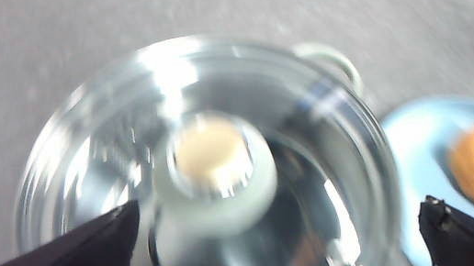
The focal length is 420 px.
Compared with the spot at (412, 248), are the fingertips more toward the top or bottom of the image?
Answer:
top
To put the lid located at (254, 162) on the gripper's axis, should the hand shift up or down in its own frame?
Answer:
down
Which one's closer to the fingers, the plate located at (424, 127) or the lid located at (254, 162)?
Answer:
lid
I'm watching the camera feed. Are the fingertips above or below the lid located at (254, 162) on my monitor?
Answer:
below
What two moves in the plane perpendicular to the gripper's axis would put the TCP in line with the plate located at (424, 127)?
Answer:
right: 0.155 m / down: 0.086 m
